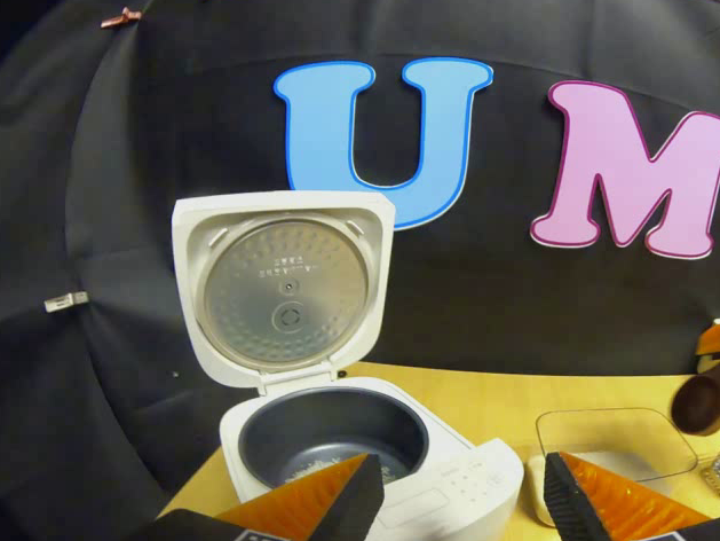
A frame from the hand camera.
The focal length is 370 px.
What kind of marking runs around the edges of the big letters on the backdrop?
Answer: A darker outline
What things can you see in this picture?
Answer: There is an open white rice cooker, a clear container, a brown rounded object, orange and black gripper fingers, a light wooden table, and a dark cloth backdrop with large letters and clips.
Please compare the cooker at column 430, row 499 and pixel column 212, row 391 and say which is nearer to the camera.
Answer: cooker at column 430, row 499
Where along the depth axis is pixel column 622, row 57, counting from the camera? (Unit: cm) Just the number.
Answer: 36.0
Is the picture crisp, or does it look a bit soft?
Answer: It looks a bit soft, with fine details such as the small print hard to read.
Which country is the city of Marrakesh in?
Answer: Morocco
